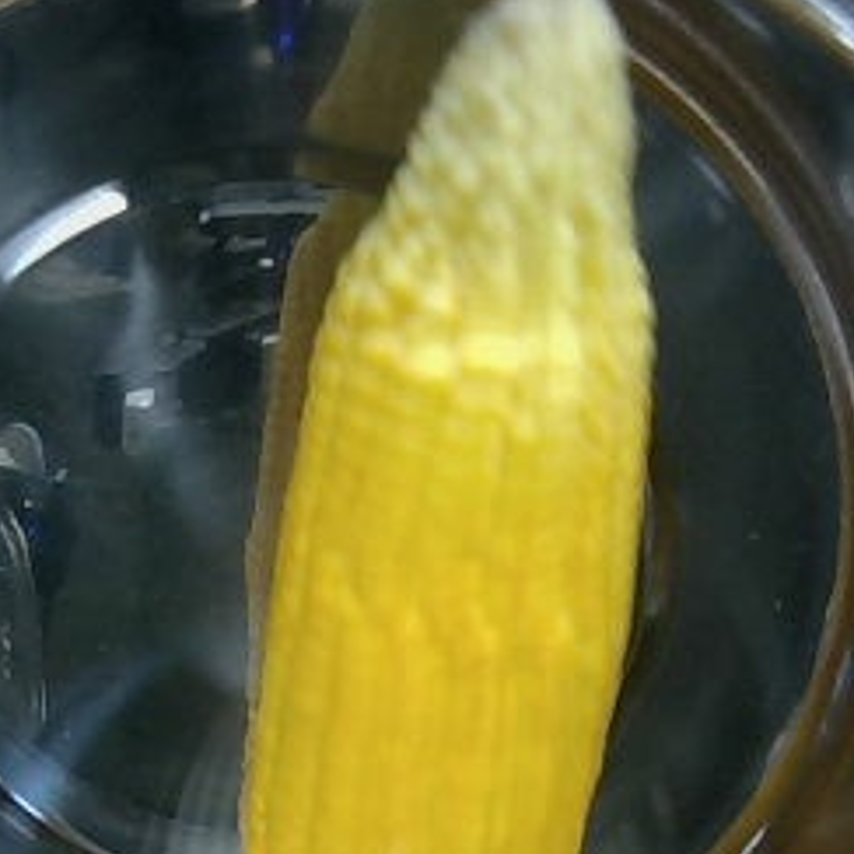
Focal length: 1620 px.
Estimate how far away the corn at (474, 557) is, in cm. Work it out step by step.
Actual size ~ 4.5 cm
Edge pixels: (283, 532), (630, 578)
Size in the image = sqrt((630 - 283)**2 + (578 - 532)**2) = 350 px
Distance = focal length * actual size / size in the image = 1620 * 4.5 / 350 = 20.8 cm
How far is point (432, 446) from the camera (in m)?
0.192
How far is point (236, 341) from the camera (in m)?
0.258
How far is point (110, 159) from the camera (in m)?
0.243
